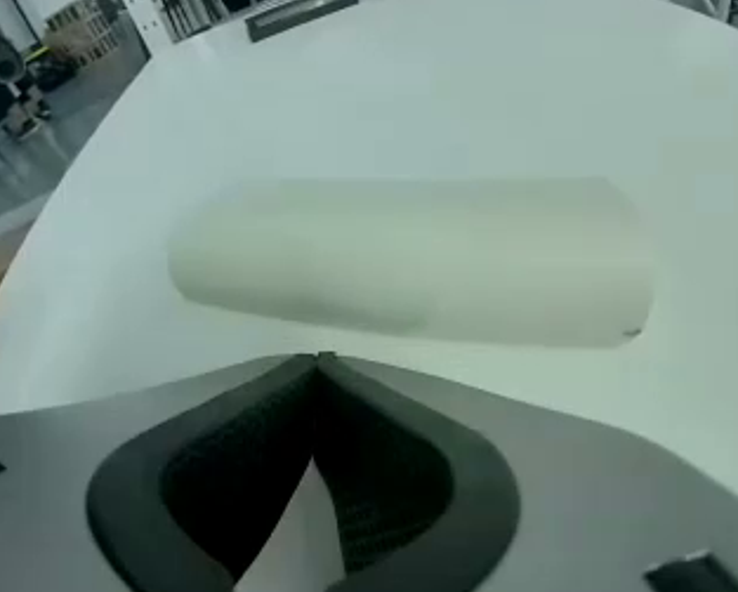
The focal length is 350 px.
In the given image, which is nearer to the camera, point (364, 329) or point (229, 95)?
point (364, 329)

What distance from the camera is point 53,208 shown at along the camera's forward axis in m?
0.225

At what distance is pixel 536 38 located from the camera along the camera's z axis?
0.701ft

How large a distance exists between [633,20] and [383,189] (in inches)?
10.40

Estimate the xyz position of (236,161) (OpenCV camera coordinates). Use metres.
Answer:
(-0.085, -0.083, 0.206)

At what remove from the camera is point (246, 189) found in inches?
7.40

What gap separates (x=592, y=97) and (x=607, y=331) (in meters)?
0.142

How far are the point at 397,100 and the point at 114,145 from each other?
271mm

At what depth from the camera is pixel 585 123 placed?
0.519 feet

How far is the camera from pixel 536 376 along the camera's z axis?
111 mm

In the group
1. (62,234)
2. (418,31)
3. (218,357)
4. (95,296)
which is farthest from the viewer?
(418,31)

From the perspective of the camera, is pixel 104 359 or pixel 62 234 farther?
pixel 62 234

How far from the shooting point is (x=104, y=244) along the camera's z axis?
0.617ft

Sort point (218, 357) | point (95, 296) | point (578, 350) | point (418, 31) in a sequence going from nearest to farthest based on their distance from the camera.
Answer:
point (578, 350) < point (218, 357) < point (95, 296) < point (418, 31)

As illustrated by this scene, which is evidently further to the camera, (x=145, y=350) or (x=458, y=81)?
(x=458, y=81)

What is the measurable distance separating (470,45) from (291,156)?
169 millimetres

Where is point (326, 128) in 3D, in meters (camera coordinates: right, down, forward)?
(-0.026, -0.104, 0.206)

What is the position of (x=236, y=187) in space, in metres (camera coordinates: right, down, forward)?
(-0.077, -0.060, 0.192)

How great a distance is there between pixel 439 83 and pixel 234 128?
0.153 meters

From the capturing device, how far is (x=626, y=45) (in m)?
0.185

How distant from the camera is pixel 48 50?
264.9cm

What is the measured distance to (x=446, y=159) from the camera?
0.553 feet

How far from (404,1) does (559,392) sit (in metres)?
0.415
